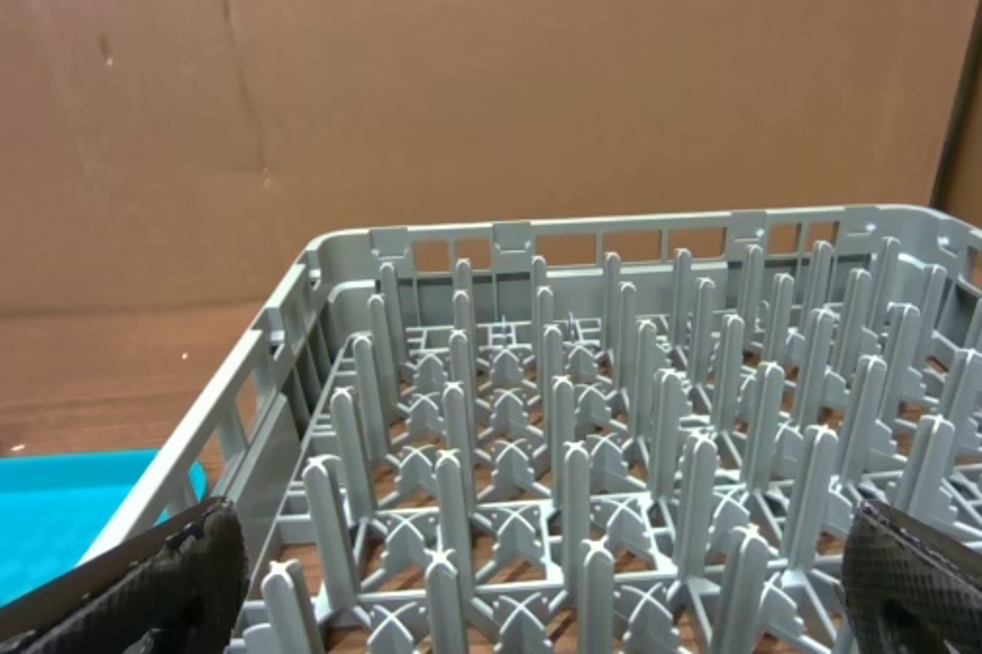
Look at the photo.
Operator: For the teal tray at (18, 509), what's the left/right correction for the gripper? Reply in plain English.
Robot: The side offset from the fingertips to the teal tray works out to 11.8 in to the left.
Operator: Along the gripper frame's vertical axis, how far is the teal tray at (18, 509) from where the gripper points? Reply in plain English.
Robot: In the gripper's frame, the vertical correction needed to align with the teal tray at (18, 509) is 7.2 in down.
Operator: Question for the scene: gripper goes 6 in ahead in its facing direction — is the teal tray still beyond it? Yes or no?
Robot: yes
